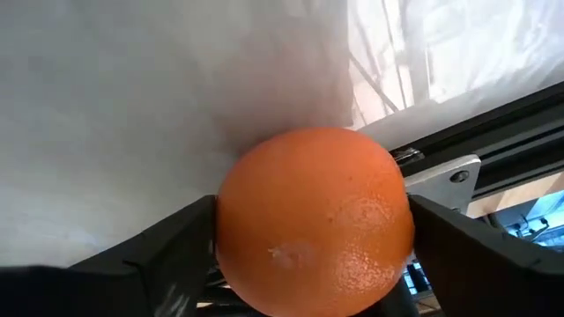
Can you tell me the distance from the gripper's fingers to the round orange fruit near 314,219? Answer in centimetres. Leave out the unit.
2.7
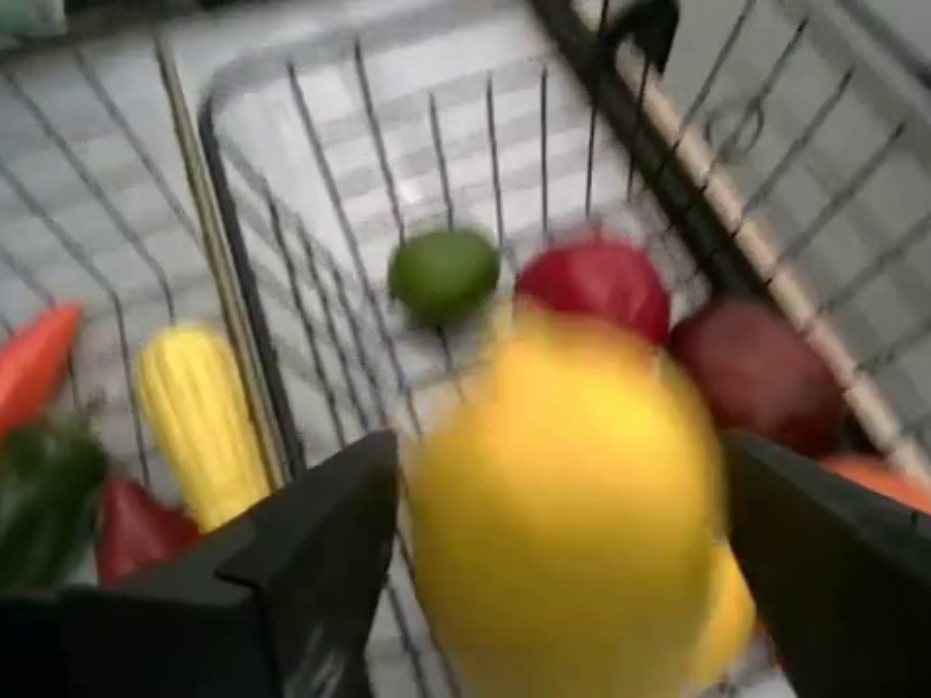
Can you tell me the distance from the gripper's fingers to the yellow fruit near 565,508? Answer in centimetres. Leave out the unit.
3.0
